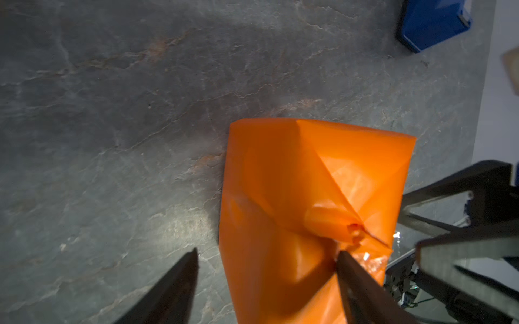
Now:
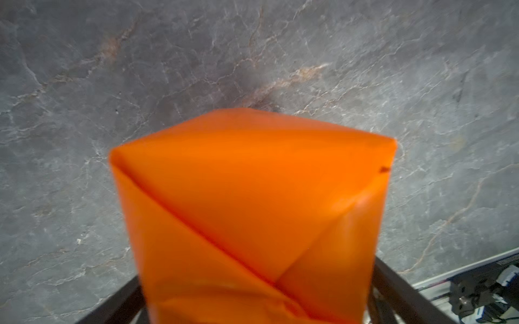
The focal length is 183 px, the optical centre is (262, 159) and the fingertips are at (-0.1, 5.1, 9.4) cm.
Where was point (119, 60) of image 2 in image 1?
[164, 61]
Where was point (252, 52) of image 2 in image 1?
[273, 80]
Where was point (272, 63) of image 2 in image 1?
[286, 91]
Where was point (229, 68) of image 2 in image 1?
[255, 88]
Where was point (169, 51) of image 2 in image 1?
[210, 64]
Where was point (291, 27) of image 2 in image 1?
[301, 69]
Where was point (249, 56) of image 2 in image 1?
[270, 83]
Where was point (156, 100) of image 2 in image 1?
[190, 102]
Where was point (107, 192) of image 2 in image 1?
[116, 188]
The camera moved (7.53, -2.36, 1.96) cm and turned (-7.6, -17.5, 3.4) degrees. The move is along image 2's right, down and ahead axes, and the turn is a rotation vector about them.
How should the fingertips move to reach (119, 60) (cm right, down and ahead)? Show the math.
In image 1: (164, 61)
Lens distortion: small
With the camera's turn undone = (164, 61) rotated by (7.6, 17.5, -3.4) degrees = (217, 45)
Parallax in x = 217 - 119 = 98 px
Pixels from centre = 217 - 262 = -45 px
Depth = (focal length × move right - pixels from centre × move ahead) / parallax = (183 × 7.53 - (-45) × 1.96) / 98 = (1377.99 - (-88.2)) / 98 = 1466.19 / 98 = 15.0 cm
Right of the camera ≈ -11.8 cm
Down from the camera ≈ -7.6 cm
From the fingertips = (right, down, depth) - fingertips = (-11.8, -7.6, 15.0) - (-0.1, 5.1, 9.4) = (-11.7, -12.7, 5.6) cm
If I closed now, would that point be between the fingertips? no
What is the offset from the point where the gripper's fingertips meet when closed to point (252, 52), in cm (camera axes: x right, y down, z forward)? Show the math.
In image 1: (273, 80)
Lens distortion: small
With the camera's turn undone = (273, 80) rotated by (7.6, 17.5, -3.4) degrees = (329, 40)
Parallax in x = 329 - 252 = 77 px
Pixels from centre = 329 - 262 = 67 px
Depth = (focal length × move right - pixels from centre × move ahead) / parallax = (183 × 7.53 - 67 × 1.96) / 77 = (1377.99 - 131.32) / 77 = 1246.67 / 77 = 16.2 cm
Right of the camera ≈ -0.9 cm
Down from the camera ≈ -8.9 cm
From the fingertips = (right, down, depth) - fingertips = (-0.9, -8.9, 16.2) - (-0.1, 5.1, 9.4) = (-0.8, -14.0, 6.8) cm
If I closed now, would that point be between the fingertips? no
